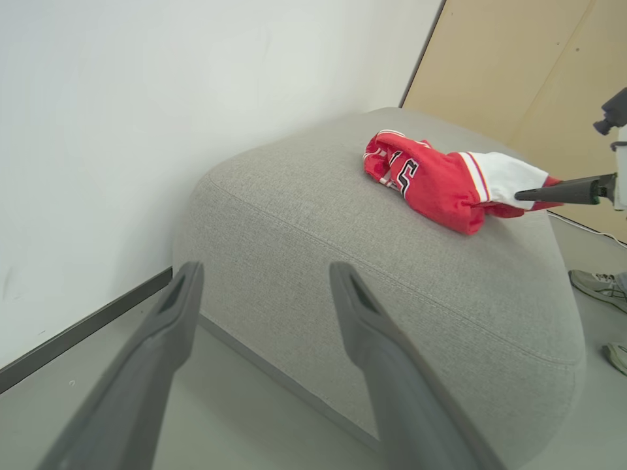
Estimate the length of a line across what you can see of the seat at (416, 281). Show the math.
Real size ~ 51.9 cm
Edges: (235, 156), (580, 394)
Size in pixels = sqrt((580 - 235)**2 + (394 - 156)**2) = 419 px
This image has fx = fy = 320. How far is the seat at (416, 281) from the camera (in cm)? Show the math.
Depth = focal length * real size / size in pixels = 320 * 51.9 / 419 = 39.6 cm
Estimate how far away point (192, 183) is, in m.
0.644
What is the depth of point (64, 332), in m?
0.551
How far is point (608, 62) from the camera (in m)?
1.329
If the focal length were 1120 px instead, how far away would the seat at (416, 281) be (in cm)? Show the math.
Depth = focal length * real size / size in pixels = 1120 * 51.9 / 419 = 138.7 cm
